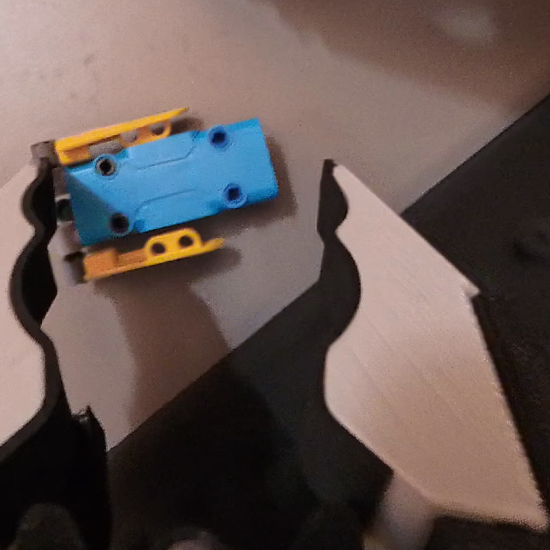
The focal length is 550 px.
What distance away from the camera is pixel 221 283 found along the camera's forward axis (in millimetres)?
169

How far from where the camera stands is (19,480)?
0.067 meters

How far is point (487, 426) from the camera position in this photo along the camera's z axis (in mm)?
77

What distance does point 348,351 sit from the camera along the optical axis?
84 mm

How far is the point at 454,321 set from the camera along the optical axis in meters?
0.091

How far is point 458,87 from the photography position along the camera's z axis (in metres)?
0.170

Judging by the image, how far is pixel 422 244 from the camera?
0.107m

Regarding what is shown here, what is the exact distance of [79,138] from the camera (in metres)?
0.143

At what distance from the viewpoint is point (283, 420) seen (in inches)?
6.10
